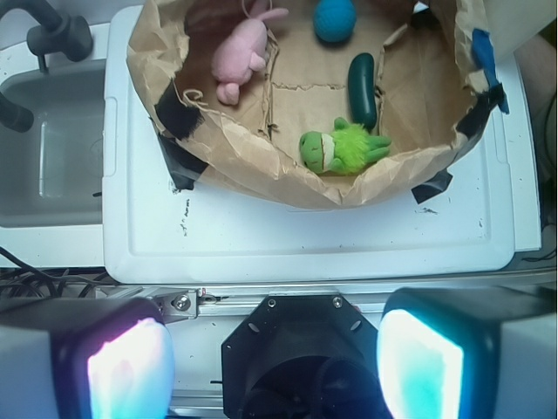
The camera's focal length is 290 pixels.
In this image, the depth of the spot at <504, 168> is roughly 10.8 inches.
In camera coordinates, the spot at <414, 49> has a depth of 10.8 inches.
Along the camera's viewing axis, the spot at <554, 145> is 10.8 inches out.
From the look of it, the spot at <309, 51> is 11.2 inches from the camera.
The camera sees the spot at <161, 292> at a depth of 10.9 inches.
The camera is separated from the spot at <188, 133> by 6.6 inches.
The estimated depth of the spot at <436, 60> from the camera is 10.5 inches.
